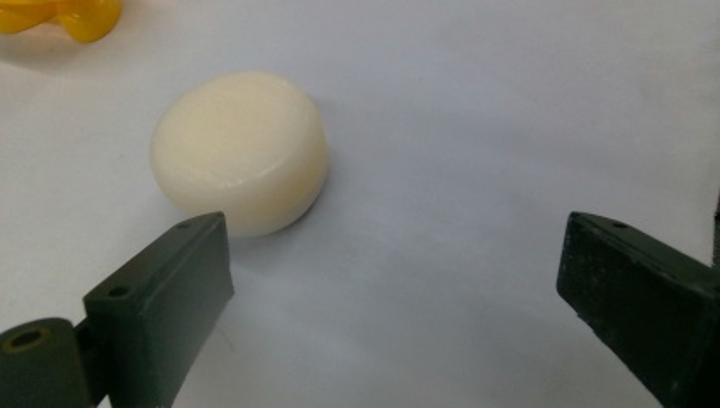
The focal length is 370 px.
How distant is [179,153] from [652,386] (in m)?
0.146

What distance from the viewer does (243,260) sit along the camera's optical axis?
0.152 metres

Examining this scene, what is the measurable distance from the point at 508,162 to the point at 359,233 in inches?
2.86

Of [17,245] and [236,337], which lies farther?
[17,245]

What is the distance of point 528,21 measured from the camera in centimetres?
20.1

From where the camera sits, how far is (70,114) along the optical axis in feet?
0.661

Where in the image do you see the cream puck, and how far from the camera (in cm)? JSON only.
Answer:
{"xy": [240, 162], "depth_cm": 13.0}

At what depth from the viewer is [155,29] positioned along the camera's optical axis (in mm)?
229

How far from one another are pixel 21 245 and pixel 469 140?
0.208 metres

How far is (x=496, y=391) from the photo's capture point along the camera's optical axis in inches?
4.82

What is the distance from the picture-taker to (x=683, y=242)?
13.9 cm

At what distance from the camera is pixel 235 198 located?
12.7 centimetres

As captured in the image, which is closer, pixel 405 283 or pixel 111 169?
pixel 405 283

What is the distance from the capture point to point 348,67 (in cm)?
19.7

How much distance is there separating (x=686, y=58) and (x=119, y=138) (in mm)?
286

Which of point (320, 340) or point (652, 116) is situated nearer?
point (320, 340)

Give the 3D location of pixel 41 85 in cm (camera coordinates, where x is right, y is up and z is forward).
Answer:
(-18.6, 6.9, 21.4)

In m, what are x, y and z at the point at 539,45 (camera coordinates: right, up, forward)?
(0.094, 0.083, 0.192)

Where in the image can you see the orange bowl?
[65, 16]
